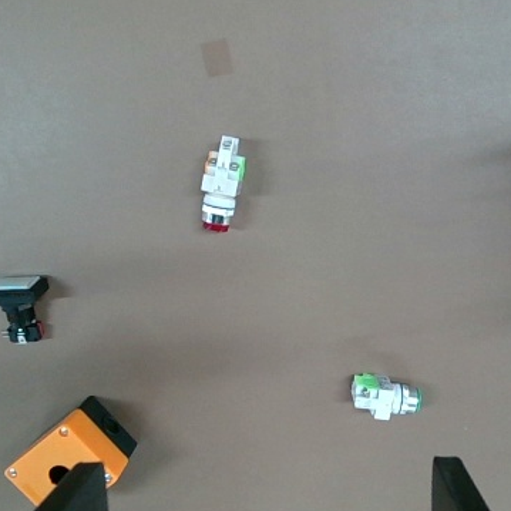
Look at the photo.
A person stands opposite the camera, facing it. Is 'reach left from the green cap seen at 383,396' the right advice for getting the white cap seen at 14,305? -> no
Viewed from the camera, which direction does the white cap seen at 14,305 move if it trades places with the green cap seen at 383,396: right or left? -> right
